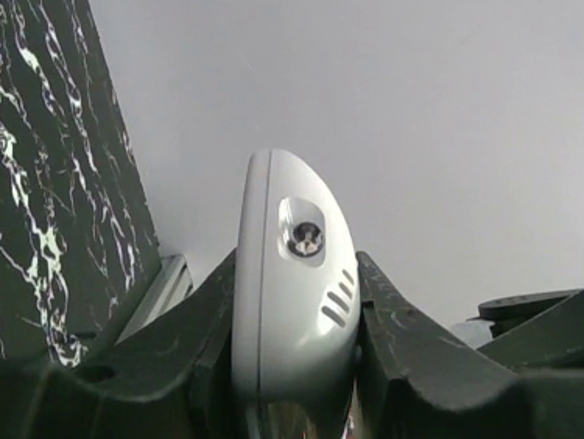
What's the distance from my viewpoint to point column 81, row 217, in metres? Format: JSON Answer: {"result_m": 0.533}
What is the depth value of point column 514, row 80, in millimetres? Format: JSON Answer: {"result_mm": 724}
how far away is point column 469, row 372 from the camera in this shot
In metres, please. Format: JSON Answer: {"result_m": 0.075}
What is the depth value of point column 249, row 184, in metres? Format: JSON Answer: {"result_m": 0.100}
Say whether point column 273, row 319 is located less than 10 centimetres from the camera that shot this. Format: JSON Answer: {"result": true}
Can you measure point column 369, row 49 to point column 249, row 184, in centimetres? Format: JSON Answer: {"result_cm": 65.8}
